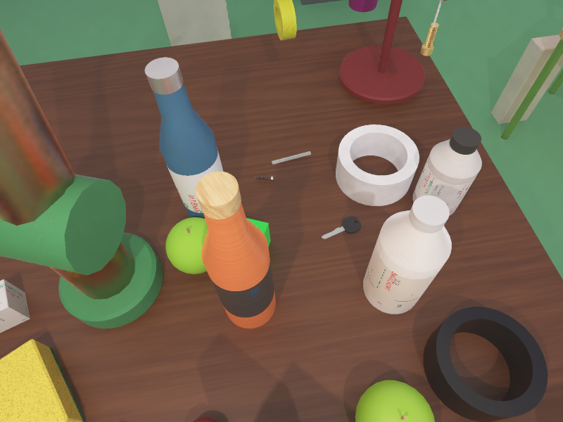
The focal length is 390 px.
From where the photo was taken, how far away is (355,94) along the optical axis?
25.43 inches

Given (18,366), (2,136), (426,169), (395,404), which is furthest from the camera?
(426,169)

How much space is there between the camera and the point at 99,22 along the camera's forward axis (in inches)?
84.08

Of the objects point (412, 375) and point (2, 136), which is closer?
point (2, 136)

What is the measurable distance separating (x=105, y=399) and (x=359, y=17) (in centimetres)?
215.0

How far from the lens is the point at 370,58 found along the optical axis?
0.687 m

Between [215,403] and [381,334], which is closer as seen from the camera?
[215,403]

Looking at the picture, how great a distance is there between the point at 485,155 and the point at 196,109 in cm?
45.6

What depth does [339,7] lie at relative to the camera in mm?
2134

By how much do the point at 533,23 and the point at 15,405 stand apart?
2502mm

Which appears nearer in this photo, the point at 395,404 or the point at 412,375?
the point at 395,404

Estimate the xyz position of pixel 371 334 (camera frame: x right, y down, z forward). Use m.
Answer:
(0.102, 0.139, 0.442)

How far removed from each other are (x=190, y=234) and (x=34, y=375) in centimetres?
20.6

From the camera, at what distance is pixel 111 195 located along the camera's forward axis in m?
0.360

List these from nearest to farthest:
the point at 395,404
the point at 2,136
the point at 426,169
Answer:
the point at 2,136 < the point at 395,404 < the point at 426,169

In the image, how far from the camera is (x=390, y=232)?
0.364 metres

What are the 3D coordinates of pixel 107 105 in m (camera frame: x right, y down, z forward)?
(-0.295, -0.178, 0.665)

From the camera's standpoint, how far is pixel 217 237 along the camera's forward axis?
0.303 meters

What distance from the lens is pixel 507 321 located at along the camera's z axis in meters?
0.396

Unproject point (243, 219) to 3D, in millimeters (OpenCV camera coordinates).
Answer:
(-29, 7, 301)

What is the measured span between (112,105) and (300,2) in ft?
6.035

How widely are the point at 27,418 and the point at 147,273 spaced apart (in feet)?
0.564

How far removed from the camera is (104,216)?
35.5 centimetres
